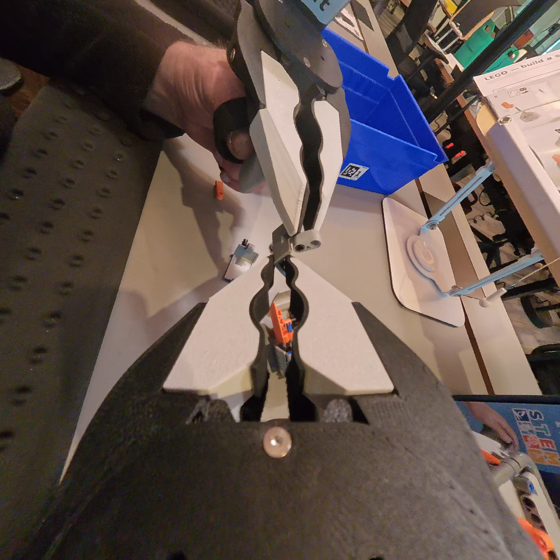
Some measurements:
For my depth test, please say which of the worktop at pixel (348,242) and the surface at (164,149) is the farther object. The worktop at pixel (348,242)
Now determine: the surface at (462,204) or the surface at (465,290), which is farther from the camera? The surface at (462,204)
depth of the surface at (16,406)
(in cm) 13.0 cm
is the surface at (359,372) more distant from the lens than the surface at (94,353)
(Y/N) N
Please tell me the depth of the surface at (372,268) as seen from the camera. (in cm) 35.1 cm
